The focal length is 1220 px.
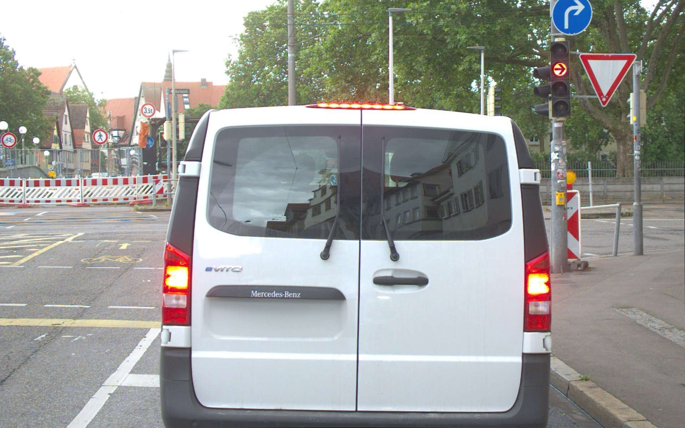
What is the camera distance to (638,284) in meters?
16.0

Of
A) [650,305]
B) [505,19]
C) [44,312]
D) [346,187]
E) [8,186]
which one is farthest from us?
[8,186]

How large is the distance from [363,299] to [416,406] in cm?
53

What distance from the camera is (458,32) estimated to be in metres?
44.5

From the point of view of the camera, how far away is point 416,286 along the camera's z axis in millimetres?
5475

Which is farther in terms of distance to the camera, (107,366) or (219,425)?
(107,366)

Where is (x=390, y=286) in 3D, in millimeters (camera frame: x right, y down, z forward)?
(223, 342, 5475)

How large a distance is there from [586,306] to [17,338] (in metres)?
6.25

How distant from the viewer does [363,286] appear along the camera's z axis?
5466 millimetres

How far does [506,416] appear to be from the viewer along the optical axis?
18.1ft

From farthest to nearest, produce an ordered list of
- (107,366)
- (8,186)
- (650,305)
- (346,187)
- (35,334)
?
(8,186) > (650,305) > (35,334) > (107,366) > (346,187)

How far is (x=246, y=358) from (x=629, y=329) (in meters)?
7.07

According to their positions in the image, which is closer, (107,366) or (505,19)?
(107,366)

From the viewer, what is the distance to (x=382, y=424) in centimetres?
542

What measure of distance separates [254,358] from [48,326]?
695 centimetres

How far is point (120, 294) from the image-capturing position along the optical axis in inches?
577

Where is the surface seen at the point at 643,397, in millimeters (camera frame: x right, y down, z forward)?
(2022, 1245, 8143)

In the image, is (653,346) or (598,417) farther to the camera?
(653,346)

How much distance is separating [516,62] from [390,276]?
44.5m

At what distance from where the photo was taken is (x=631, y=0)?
4300 centimetres

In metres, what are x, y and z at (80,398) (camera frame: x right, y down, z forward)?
(-1.78, 1.29, 8.37)

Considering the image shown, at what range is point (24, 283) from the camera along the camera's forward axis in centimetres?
1586

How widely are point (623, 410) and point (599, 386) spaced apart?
2.43 ft
